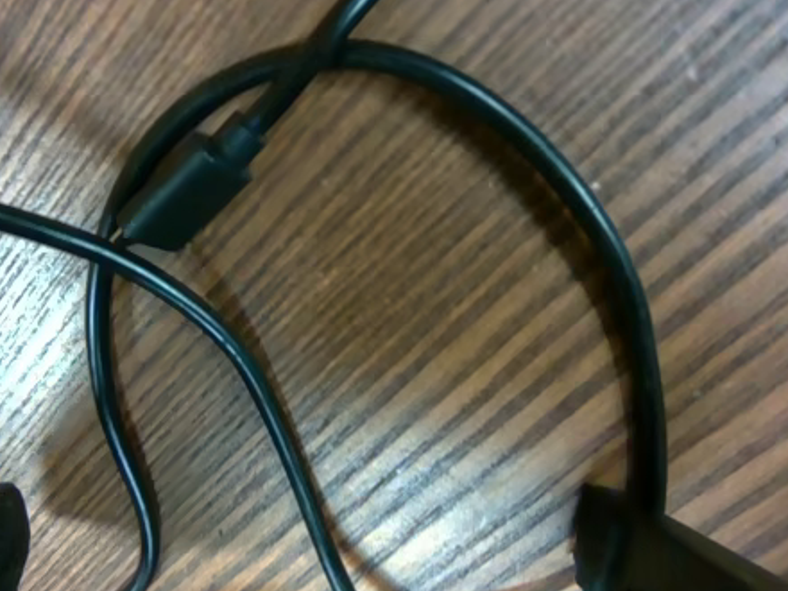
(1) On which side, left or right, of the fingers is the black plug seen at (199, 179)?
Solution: Easy: left.
